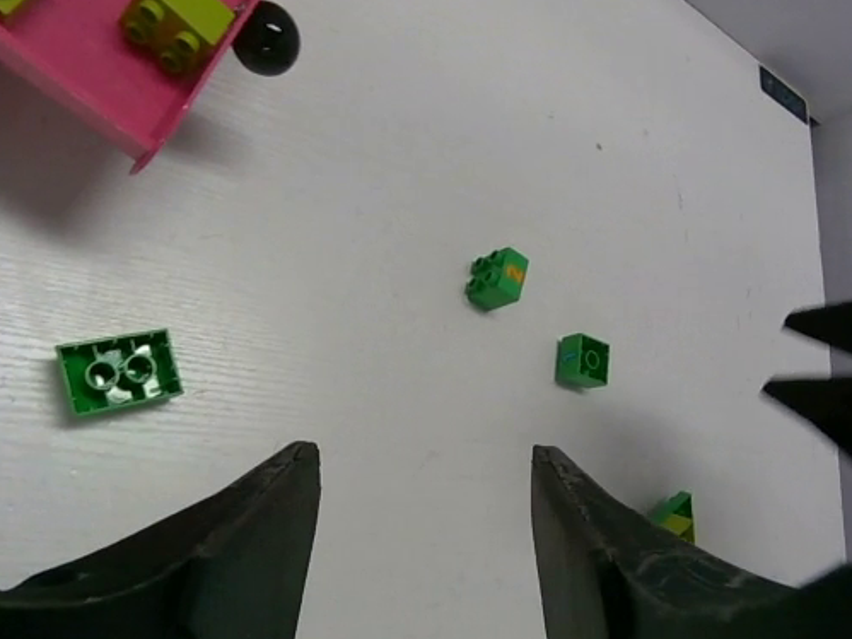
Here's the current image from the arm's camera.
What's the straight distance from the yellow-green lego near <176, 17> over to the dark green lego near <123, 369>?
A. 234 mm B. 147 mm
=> B. 147 mm
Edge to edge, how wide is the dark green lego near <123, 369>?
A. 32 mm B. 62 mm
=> A. 32 mm
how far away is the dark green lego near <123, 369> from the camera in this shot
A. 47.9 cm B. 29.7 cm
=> B. 29.7 cm
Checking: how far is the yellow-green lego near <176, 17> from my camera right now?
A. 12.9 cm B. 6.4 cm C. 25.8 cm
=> C. 25.8 cm
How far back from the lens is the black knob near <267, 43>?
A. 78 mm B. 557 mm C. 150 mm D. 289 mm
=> D. 289 mm
